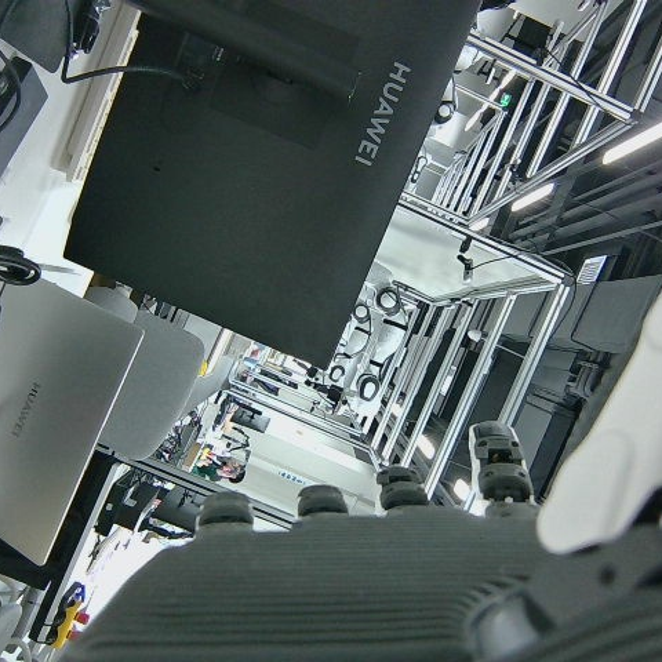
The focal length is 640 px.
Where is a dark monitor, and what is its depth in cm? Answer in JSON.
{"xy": [239, 200], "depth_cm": 66.7}
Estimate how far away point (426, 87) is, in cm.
65.1
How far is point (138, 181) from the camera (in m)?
0.675
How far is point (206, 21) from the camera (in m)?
0.568
